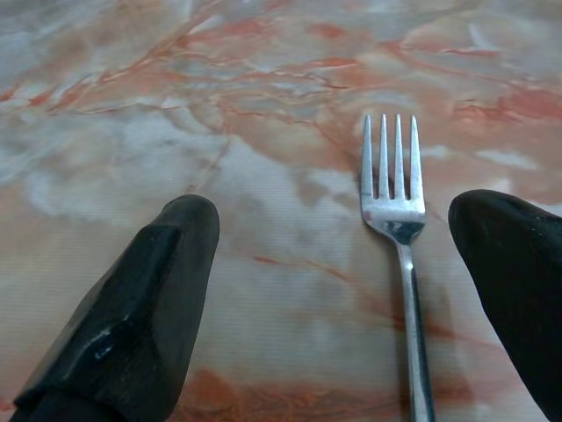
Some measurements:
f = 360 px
Prompt: How far would I have to move to get from pixel (67, 77) to pixel (105, 191) in a straight line (centimeters)?
Response: ~10.5 cm.

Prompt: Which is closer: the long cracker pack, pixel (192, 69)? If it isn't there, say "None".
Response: None

